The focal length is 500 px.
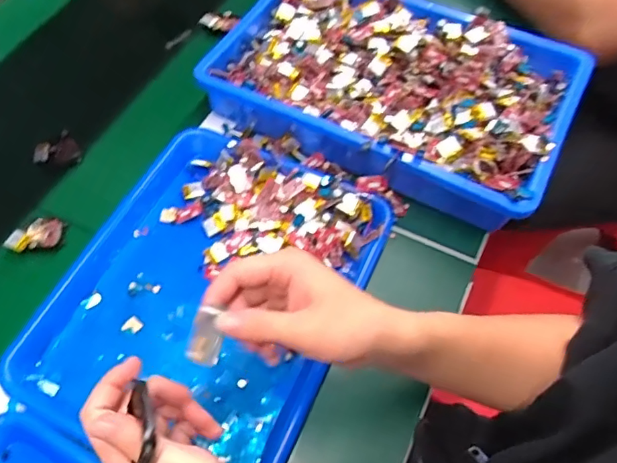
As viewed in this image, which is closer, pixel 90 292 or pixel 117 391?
pixel 117 391

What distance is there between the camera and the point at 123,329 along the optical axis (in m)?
0.44

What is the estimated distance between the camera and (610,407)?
334 millimetres

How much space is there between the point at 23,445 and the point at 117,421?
194mm

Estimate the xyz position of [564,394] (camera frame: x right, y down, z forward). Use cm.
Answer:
(16.7, 10.8, 34.9)

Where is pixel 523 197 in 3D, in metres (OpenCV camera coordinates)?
(0.190, -0.029, 0.483)

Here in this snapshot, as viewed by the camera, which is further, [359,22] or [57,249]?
[359,22]

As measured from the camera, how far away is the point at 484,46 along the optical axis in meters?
0.60

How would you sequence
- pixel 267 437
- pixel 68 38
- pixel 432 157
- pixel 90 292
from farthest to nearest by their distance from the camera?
pixel 68 38 > pixel 432 157 > pixel 90 292 > pixel 267 437

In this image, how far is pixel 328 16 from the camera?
2.029 ft

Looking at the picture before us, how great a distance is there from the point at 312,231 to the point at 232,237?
80 mm

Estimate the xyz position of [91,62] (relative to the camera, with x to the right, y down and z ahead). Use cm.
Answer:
(-57.2, -44.4, 129.0)

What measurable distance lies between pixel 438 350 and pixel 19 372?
33.8cm

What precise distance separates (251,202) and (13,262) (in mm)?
249

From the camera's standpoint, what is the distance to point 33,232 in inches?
19.18

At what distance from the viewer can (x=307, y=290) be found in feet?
1.08

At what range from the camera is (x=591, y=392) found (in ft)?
1.11

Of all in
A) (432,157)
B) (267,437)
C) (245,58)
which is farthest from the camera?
(245,58)

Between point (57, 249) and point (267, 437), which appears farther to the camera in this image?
point (57, 249)

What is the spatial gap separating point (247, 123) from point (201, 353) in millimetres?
334

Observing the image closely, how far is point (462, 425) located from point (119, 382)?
15.54 inches

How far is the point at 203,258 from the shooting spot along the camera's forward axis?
1.597 ft

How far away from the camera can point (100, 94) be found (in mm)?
1346
